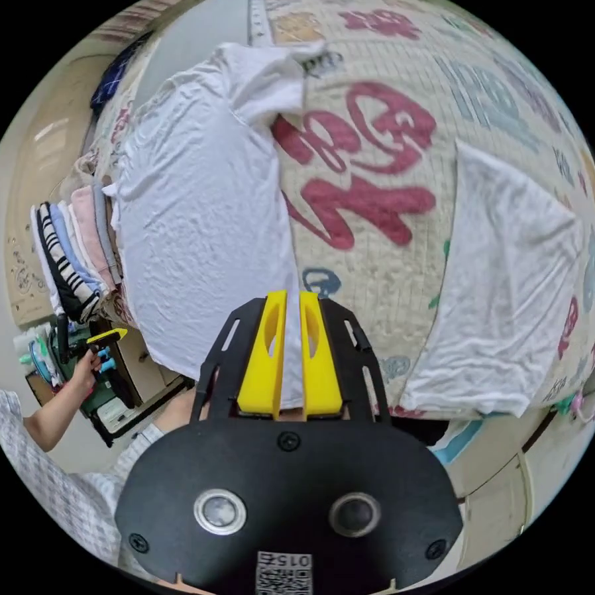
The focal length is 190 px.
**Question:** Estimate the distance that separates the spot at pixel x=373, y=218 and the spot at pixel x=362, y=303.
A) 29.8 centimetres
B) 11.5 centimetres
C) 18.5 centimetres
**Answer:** B

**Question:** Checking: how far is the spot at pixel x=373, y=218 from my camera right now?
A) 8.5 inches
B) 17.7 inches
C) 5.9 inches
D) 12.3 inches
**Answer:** A

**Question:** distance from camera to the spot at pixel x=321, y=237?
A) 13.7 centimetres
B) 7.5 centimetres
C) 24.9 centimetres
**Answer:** C

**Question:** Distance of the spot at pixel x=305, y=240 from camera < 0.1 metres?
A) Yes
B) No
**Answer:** B

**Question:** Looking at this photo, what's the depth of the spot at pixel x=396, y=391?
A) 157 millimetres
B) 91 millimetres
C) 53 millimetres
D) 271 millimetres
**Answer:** D

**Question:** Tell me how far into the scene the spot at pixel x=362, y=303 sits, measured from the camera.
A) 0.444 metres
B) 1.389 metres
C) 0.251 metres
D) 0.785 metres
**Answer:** C

